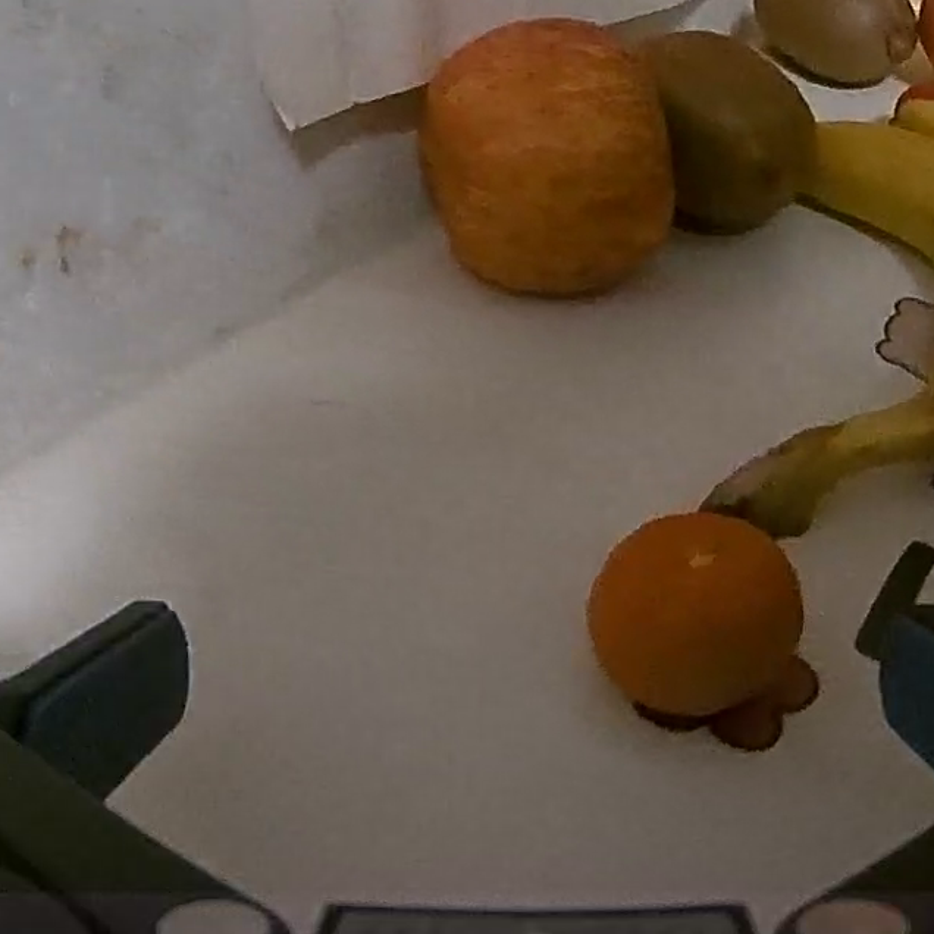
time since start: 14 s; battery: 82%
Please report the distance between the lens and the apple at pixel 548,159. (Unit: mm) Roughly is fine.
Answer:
236
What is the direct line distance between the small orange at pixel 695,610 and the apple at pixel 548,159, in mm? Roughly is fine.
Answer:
113
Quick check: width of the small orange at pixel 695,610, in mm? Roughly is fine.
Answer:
34
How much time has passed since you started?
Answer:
14 seconds have passed since the start.
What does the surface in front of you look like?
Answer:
It is a pale, whitish surface with a grey, slightly stained area at the upper left.
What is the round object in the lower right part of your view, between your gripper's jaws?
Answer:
An orange citrus fruit
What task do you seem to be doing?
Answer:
I seem to be reaching with an open gripper to pick up a piece of fruit.
